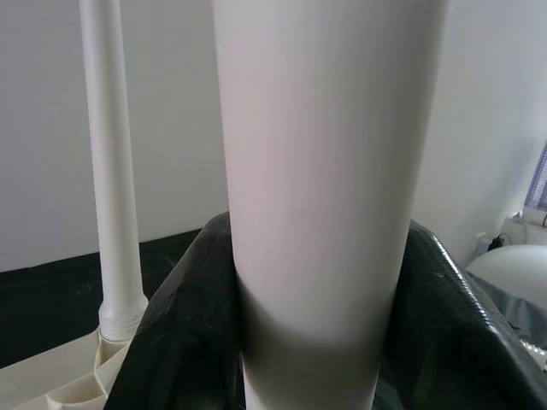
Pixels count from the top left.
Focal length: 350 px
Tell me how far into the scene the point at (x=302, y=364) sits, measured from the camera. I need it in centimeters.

6.7 centimeters, roughly.

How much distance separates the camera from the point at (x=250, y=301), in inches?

About 2.5 inches.

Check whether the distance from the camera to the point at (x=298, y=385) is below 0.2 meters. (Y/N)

Y.

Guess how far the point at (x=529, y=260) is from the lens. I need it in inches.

32.1 inches, roughly.

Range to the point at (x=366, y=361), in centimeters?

The depth is 6.8 centimeters.

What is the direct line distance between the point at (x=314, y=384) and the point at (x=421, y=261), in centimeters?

Around 3.2 centimeters, point to point.

